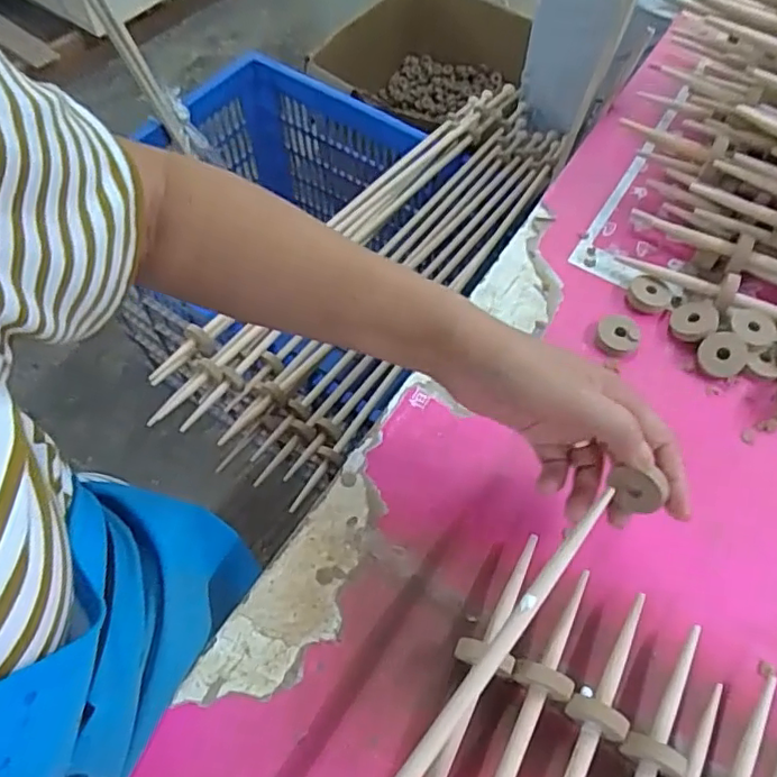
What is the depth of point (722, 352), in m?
0.497
